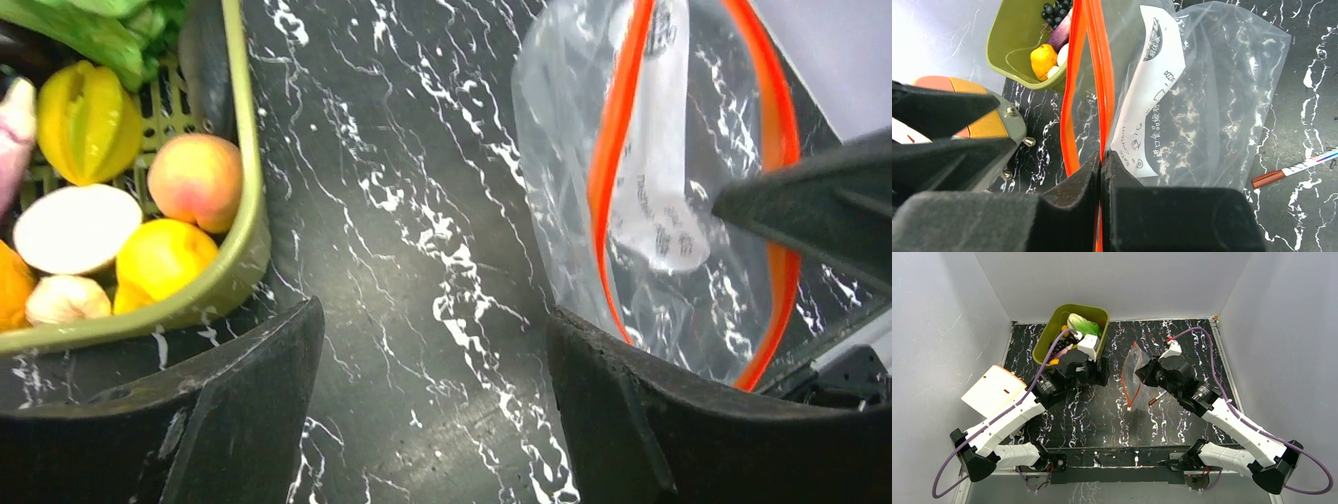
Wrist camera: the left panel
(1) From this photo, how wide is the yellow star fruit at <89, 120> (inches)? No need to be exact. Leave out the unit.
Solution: 3
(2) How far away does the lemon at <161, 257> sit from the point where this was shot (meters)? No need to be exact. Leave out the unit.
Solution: 0.30
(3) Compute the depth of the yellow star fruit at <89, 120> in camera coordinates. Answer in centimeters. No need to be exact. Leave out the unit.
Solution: 33
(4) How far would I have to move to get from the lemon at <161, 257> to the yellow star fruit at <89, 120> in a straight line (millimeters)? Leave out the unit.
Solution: 131
